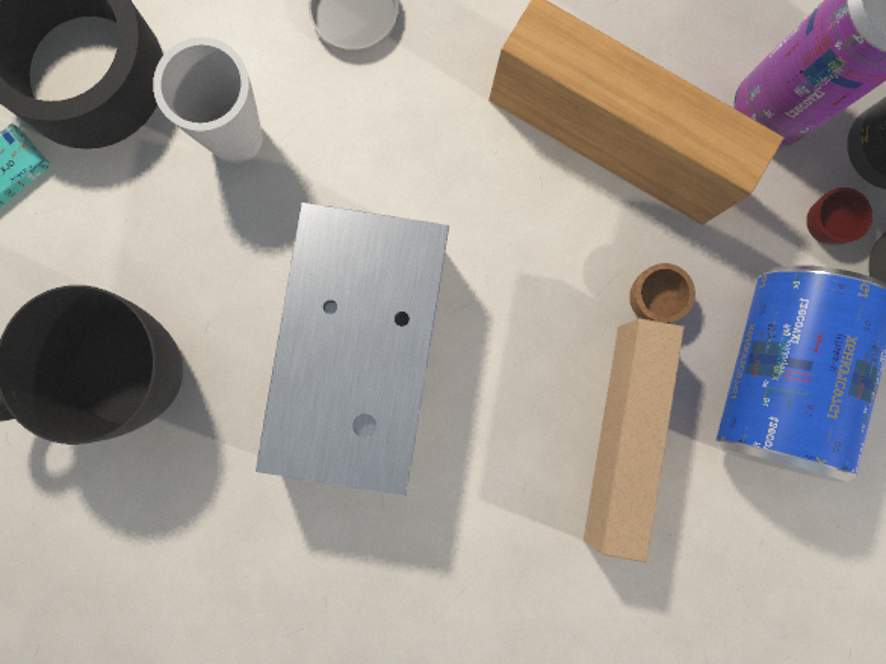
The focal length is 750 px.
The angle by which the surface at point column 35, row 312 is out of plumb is 2 degrees.
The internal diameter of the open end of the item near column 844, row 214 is 3.0 cm.
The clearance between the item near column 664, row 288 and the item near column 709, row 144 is 3.7 cm.
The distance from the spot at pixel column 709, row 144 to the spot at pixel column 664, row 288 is 9.6 cm.
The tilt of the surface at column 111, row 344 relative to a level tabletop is 0 degrees.
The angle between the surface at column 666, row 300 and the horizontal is 0 degrees.
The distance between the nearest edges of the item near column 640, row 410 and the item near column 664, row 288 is 0.4 cm.
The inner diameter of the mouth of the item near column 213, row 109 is 4.3 cm.
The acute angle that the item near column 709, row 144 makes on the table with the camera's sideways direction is 31 degrees.
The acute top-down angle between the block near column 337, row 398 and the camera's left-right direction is 81 degrees.
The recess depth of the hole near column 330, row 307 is 0.9 cm.
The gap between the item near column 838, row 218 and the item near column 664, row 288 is 8.7 cm.
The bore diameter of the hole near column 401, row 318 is 0.8 cm.
